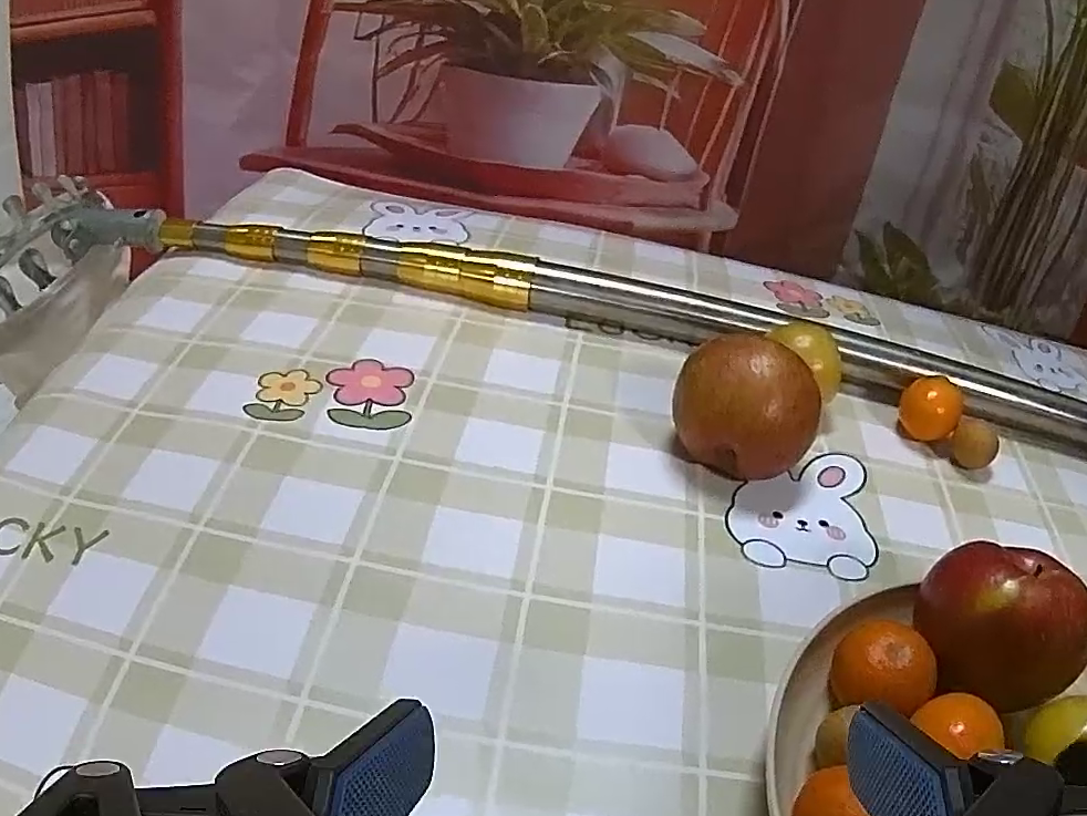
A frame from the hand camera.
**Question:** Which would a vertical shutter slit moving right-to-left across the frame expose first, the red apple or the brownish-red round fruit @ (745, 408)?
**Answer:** The red apple

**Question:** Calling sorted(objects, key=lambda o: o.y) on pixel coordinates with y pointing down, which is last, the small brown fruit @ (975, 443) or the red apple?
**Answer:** The red apple

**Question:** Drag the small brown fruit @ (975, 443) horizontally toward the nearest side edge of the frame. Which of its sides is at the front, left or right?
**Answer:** Right

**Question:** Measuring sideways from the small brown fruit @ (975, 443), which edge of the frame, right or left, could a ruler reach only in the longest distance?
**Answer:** Left

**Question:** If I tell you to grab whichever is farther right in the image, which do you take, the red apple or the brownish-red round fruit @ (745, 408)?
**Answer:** The red apple

